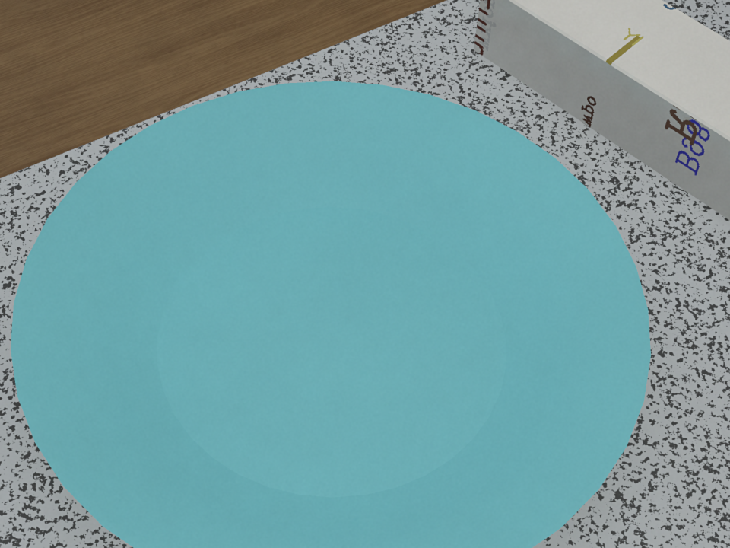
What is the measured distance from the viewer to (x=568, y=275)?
1.481 feet

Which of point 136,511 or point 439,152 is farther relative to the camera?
point 439,152

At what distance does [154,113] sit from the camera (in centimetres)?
148.6

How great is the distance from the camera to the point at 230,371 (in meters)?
0.436

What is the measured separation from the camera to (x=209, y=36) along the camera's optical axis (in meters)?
1.564

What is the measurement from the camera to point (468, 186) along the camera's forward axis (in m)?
0.477

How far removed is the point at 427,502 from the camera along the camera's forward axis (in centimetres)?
40.6

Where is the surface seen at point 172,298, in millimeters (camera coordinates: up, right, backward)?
(-8, -65, -453)

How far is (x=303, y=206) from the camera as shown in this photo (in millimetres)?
479

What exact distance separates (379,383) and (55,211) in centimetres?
12.2

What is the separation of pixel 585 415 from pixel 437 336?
5.9cm

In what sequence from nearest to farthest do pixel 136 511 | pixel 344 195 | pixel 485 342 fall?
pixel 136 511
pixel 485 342
pixel 344 195

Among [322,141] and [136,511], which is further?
[322,141]

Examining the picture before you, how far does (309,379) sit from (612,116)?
6.19 inches

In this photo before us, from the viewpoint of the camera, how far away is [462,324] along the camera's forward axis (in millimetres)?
451

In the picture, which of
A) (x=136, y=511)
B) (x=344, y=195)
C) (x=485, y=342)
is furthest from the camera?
(x=344, y=195)

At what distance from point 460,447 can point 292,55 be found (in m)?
1.173

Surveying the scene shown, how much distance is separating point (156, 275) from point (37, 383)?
0.206ft

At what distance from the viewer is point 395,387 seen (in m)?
0.435

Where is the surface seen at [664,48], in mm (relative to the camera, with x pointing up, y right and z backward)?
(82, 109, -490)

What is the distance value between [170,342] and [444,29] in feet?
0.607

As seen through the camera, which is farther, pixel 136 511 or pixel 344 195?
pixel 344 195

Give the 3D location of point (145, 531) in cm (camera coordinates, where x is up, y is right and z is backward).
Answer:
(-7.3, -6.2, -38.2)
